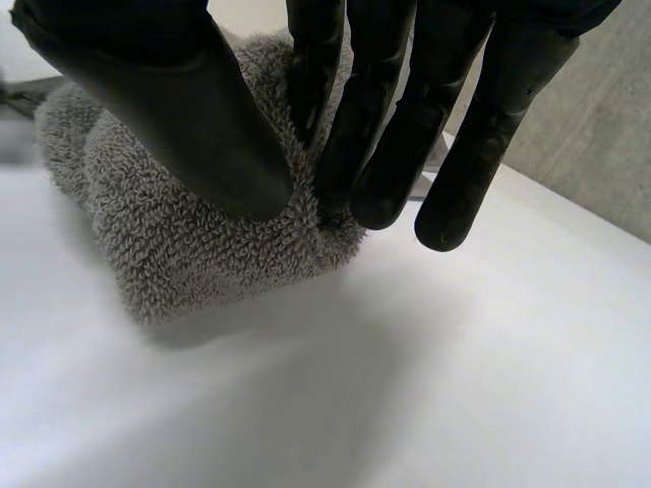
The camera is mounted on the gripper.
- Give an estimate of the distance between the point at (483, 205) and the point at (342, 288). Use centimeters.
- 25.8 cm.
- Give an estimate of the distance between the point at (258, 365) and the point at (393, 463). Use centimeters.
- 8.9 cm.
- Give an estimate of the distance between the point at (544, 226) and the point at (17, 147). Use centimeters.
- 53.3 cm.
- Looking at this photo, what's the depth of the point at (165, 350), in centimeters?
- 21.9 cm.
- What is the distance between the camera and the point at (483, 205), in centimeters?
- 47.2 cm.
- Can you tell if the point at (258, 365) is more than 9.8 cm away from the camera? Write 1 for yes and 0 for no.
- 1
